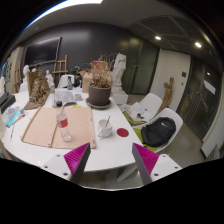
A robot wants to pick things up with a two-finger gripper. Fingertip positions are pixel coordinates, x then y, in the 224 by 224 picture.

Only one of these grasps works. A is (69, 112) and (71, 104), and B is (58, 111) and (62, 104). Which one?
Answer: B

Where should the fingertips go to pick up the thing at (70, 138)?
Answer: [[52, 109], [65, 109]]

